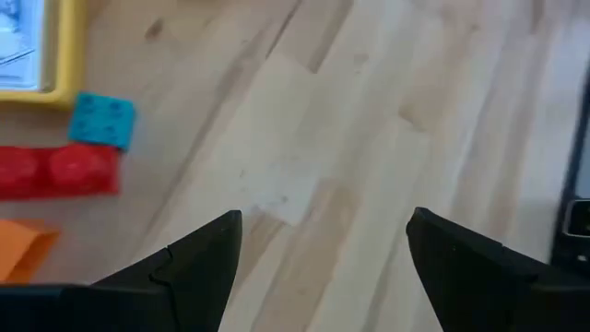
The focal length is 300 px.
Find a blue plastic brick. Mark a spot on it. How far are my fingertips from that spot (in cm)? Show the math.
Where the fingertips would meet: at (325, 221), depth ≈ 11.0 cm
Blue plastic brick: at (103, 118), depth ≈ 19.2 cm
Ahead = object depth - fingertip depth = 19.2 - 11.0 = 8.2 cm
Right of the fingertips ≈ -13.6 cm
Down from the fingertips ≈ -5.2 cm
Straight-line distance = √(ahead² + right² + down²) = √(8.2² + (-13.6)² + (-5.2)²) = 16.7 cm
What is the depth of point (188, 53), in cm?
23.6
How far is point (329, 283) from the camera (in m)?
0.243
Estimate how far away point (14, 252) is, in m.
0.160
